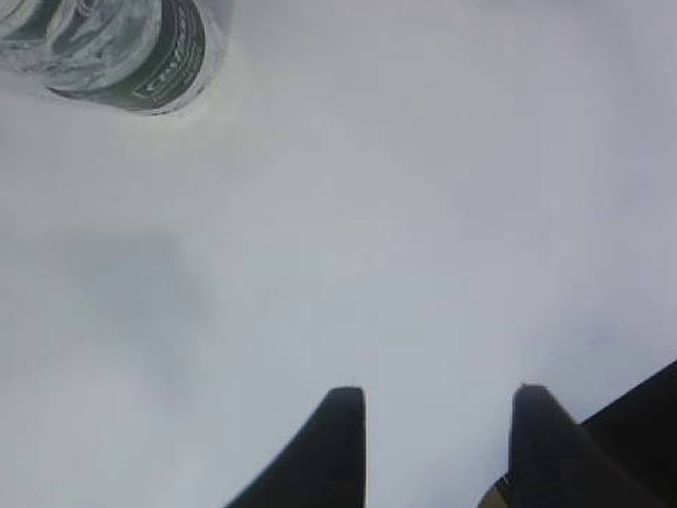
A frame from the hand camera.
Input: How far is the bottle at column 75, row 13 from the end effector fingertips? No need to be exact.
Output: 18 cm.
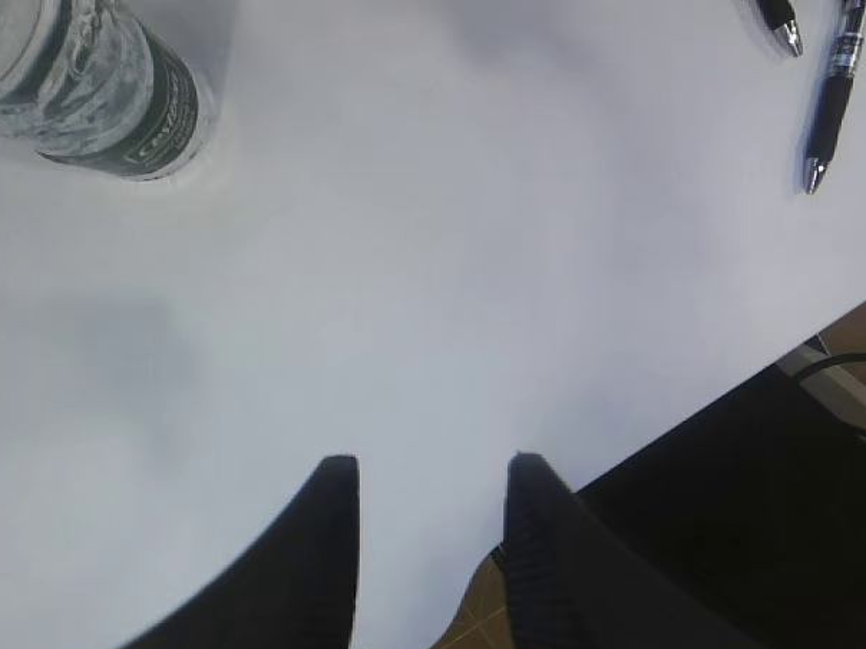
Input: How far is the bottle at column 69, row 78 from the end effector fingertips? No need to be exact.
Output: 18 cm.
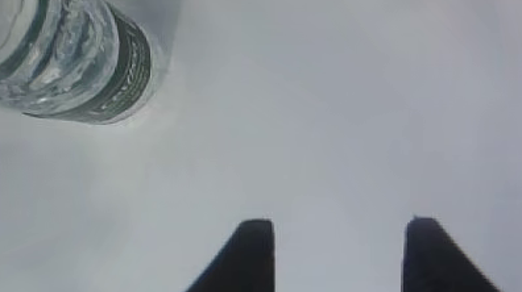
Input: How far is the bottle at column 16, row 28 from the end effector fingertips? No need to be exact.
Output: 16 cm.
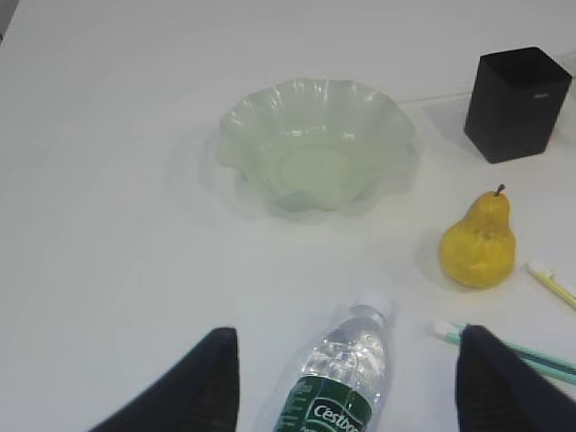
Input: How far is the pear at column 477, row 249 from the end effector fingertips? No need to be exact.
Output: 35 cm.
